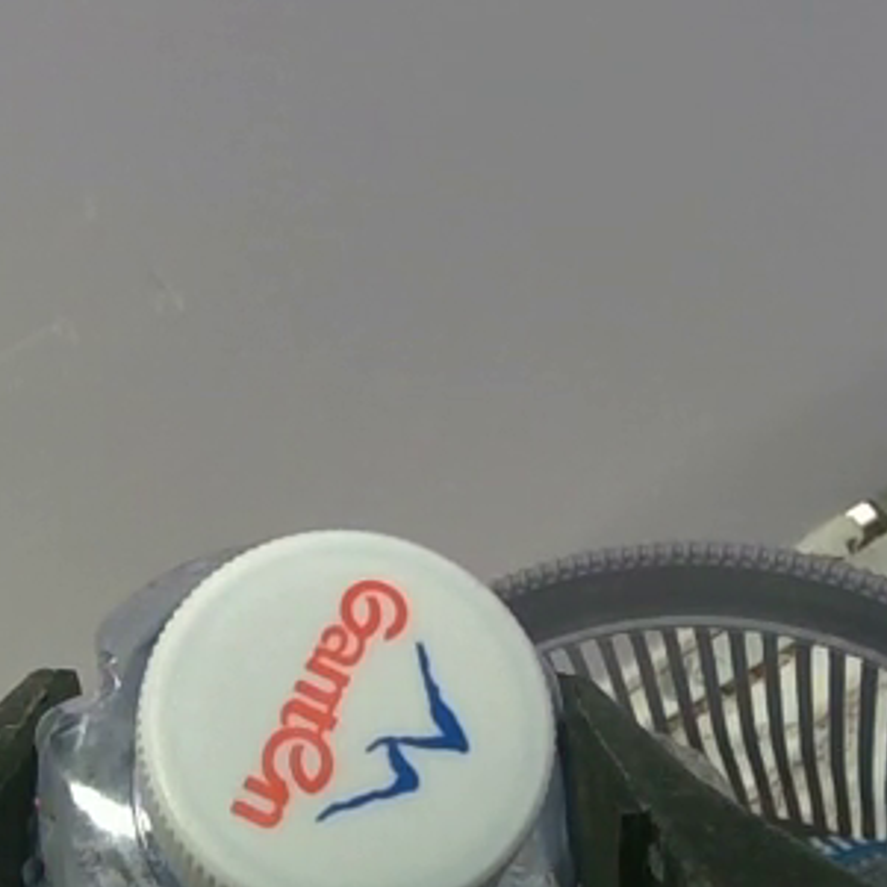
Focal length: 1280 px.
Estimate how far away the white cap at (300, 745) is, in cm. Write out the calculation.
Actual size ≈ 3.5 cm
Opposite edges: (139, 745), (552, 745)
Size in the image = 552 − 139 = 413 px
Depth = focal length × actual size ÷ size in the image = 1280 × 3.5 ÷ 413 = 10.8 cm
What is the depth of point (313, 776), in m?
0.106
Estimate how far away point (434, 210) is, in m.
0.337
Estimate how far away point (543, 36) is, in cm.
31.3
